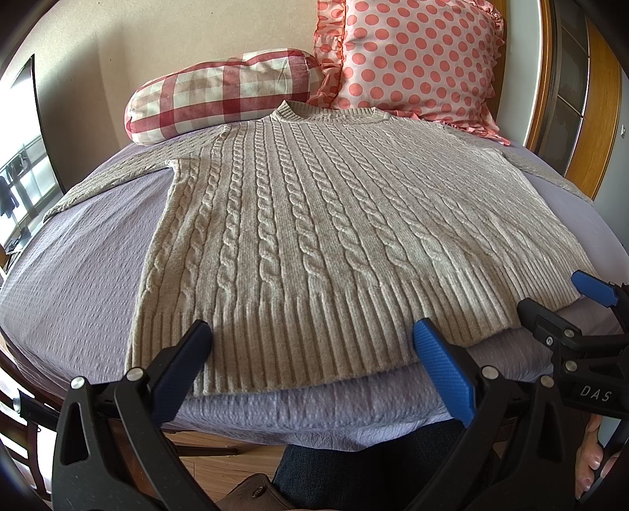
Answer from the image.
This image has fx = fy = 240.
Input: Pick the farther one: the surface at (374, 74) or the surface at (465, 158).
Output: surface at (374, 74)
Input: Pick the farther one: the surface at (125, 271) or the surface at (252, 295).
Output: surface at (125, 271)
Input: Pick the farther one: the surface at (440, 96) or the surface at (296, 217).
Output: surface at (440, 96)
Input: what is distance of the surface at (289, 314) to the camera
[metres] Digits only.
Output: 0.116
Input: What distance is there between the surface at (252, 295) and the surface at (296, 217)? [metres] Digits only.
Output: 0.072
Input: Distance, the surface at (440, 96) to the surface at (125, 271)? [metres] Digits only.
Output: 0.614
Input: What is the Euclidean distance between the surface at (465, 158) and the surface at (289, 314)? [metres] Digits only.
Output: 0.335
